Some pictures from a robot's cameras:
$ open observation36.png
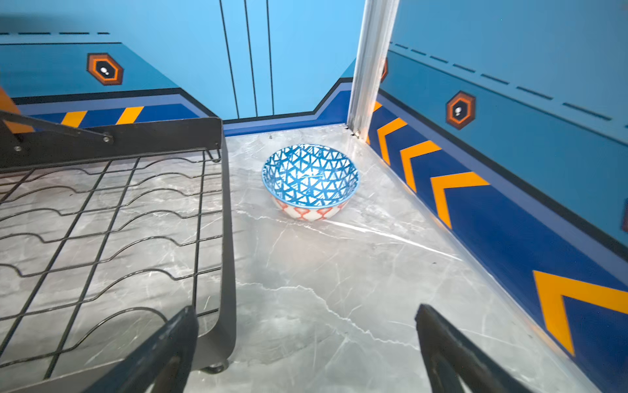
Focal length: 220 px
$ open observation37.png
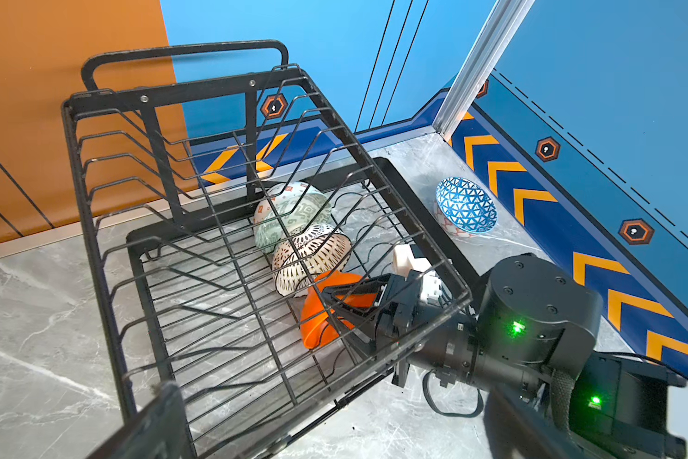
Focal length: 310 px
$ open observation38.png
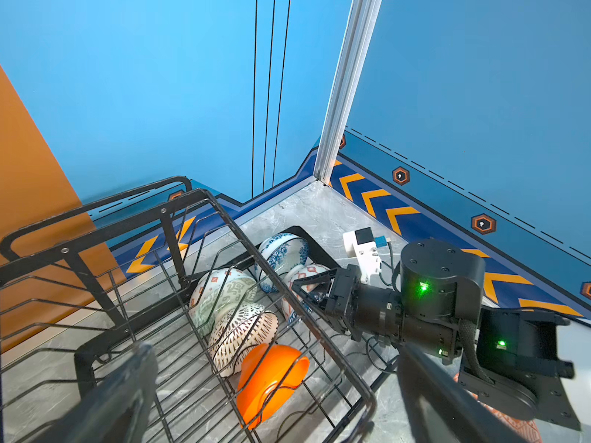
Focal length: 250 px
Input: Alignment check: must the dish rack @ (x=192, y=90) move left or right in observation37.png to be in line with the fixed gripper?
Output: Right
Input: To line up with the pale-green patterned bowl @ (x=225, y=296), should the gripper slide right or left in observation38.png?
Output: Left
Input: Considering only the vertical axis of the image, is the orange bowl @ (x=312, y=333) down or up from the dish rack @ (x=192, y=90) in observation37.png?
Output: Down
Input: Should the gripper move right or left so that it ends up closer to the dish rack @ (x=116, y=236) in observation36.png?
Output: Left
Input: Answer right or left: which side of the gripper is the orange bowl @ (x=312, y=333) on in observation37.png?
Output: Left
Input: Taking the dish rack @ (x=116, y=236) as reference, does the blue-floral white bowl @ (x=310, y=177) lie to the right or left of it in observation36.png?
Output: Right
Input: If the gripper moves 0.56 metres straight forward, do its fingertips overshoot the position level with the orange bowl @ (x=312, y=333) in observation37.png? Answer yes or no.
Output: Yes
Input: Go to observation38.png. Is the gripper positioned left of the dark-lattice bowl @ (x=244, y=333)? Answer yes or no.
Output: No
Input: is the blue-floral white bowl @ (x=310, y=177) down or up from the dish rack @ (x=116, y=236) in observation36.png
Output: Up
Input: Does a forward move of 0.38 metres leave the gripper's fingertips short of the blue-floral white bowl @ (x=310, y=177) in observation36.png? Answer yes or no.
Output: No
